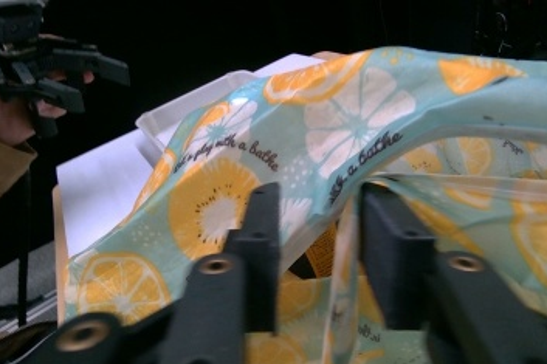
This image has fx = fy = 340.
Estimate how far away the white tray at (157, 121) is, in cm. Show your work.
True span: about 17.8 cm
Edges: (148, 135), (229, 73)
Apparent span = sqrt((229 - 148)^2 + (135 - 73)^2) = 102 px
Distance = focal length * true span / apparent span = 340 * 17.8 / 102 = 59.3 cm
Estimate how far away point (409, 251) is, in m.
0.075
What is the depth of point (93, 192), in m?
0.463
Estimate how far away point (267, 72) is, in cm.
66.3
